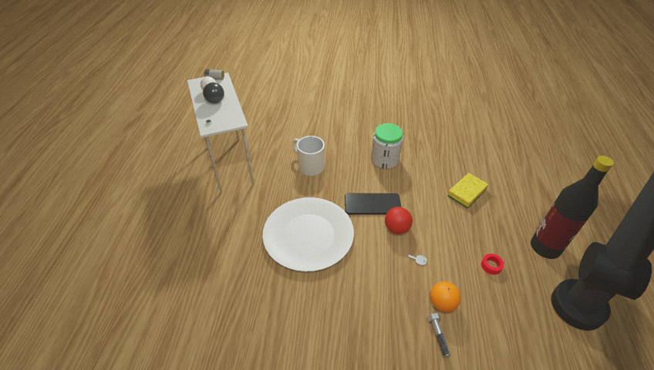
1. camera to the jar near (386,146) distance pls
Approx. 1.153 m
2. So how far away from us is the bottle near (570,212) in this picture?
Approx. 0.887 m
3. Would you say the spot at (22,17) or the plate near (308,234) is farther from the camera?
The spot at (22,17)
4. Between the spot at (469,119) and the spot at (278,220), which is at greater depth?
The spot at (469,119)
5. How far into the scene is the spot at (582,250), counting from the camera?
Approx. 1.023 m
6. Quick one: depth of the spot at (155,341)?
Approx. 0.861 m
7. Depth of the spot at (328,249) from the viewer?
Approx. 1.017 m
